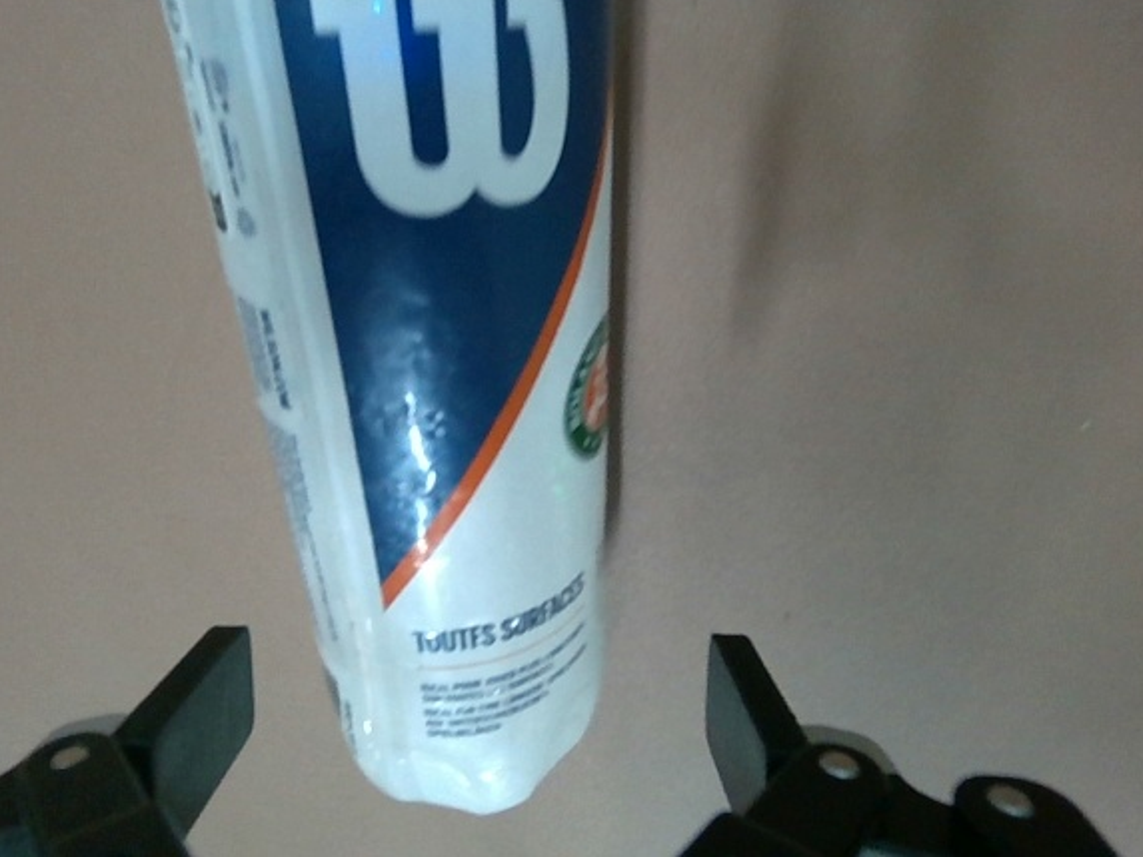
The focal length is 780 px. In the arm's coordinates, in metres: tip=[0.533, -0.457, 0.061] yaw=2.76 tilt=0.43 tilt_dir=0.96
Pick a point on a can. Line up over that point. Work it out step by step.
Can: pixel (392, 58)
Where the gripper would land: (481, 678)
Gap right in the image ≈ -0.004 m
Gap up in the image ≈ 0.123 m
Image right, in the arm's axes = (cos(yaw), sin(yaw)) = (cos(2.76), sin(2.76)) = (-0.928, 0.372)
Image up, in the arm's axes = (-sin(yaw), cos(yaw)) = (-0.372, -0.928)
Move = gap right * image right + gap up * image up = -0.004 * (-0.928, 0.372) + 0.123 * (-0.372, -0.928) = (-0.042, -0.116) m
Goal = tip + move = (0.533, -0.457) + (-0.042, -0.116) = (0.491, -0.573) m
Length of the move = sqrt((-0.042)^2 + (-0.116)^2) = 0.123 m
Lined up already (within 0.02 m)? 0.123 >= 0.02, so no
